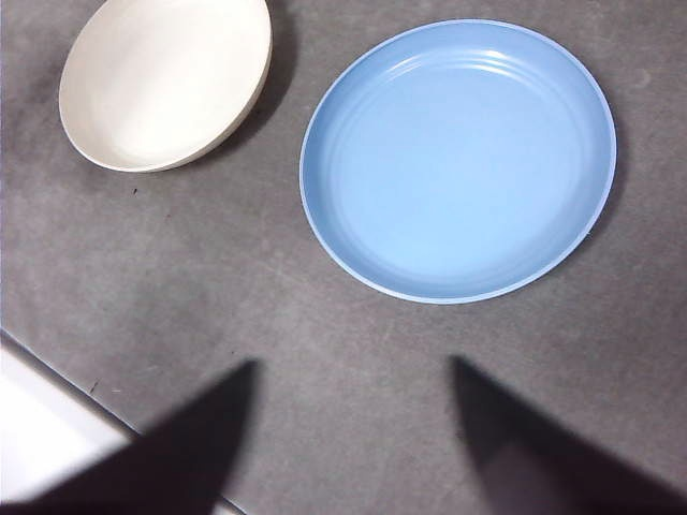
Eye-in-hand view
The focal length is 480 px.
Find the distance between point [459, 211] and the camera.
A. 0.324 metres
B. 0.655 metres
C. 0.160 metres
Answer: A
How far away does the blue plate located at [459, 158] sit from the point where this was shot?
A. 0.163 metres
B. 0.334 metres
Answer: B
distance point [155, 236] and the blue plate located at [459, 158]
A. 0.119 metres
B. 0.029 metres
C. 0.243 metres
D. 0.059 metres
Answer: C
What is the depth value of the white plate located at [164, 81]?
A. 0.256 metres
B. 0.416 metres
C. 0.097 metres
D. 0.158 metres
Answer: B
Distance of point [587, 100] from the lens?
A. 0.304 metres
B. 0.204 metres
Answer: A
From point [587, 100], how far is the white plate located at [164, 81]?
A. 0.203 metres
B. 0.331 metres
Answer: B
